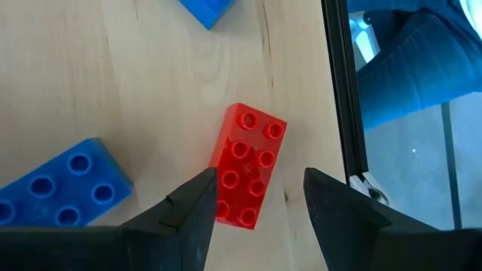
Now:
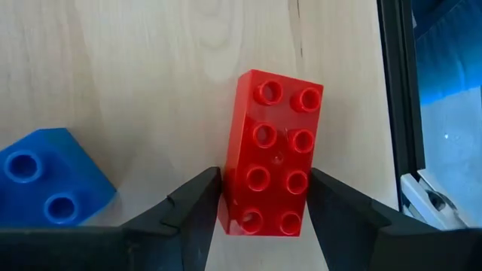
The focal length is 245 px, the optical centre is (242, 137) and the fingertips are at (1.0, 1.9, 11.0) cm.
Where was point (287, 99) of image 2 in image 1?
[260, 127]
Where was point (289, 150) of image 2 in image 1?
[256, 164]
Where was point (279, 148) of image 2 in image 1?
[249, 161]
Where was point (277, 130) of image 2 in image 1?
[250, 147]
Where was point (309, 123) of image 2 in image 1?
[273, 146]
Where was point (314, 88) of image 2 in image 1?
[279, 123]
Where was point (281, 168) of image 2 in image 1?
[248, 176]
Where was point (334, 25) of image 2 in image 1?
[297, 68]
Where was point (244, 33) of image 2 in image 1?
[230, 71]
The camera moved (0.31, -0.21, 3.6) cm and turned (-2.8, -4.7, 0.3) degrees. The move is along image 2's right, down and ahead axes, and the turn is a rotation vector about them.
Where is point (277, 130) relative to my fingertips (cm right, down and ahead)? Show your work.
Match in image 1: (250, 147)
Lens distortion: small
Corrected for the turn = (250, 147) rotated by (2.8, 4.7, -0.3) degrees = (270, 135)
Disparity in x = 270 − 277 = -7 px, too small to triangulate
Depth ≈ 9.0 cm
Right of the camera = (x − centre x) × depth / focal length = (277 − 242) × 9.0 / 245 = 1.3 cm
Down from the camera = (y − centre y) × depth / focal length = (130 − 137) × 9.0 / 245 = -0.3 cm
Offset = (right, down, depth) − fingertips = (1.3, -0.3, 9.0) − (1.0, 1.9, 11.0) = (0.3, -2.2, -2.0) cm
Would the fingertips close on that exact spot? no
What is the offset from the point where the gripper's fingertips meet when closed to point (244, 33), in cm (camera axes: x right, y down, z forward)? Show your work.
Match in image 1: (230, 71)
Lens distortion: small
Corrected for the turn = (230, 71) rotated by (2.8, 4.7, -0.3) degrees = (250, 58)
Disparity in y = 58 − 33 = 25 px
Pixels from centre = 58 − 137 = -79 px
Depth = (focal length × move down − pixels from centre × move ahead) / disparity = (245 × (-0.21) − (-79) × 3.6) / 25 = (-51.45 − (-284.4)) / 25 = 232.95 / 25 = 9.3 cm
Right of the camera = (x − centre x) × depth / focal length = (244 − 242) × 9.3 / 245 = 0.1 cm
Down from the camera = (y − centre y) × depth / focal length = (33 − 137) × 9.3 / 245 = -3.9 cm
Offset = (right, down, depth) − fingertips = (0.1, -3.9, 9.3) − (1.0, 1.9, 11.0) = (-0.9, -5.8, -1.7) cm
Would the fingertips close on that exact spot? no
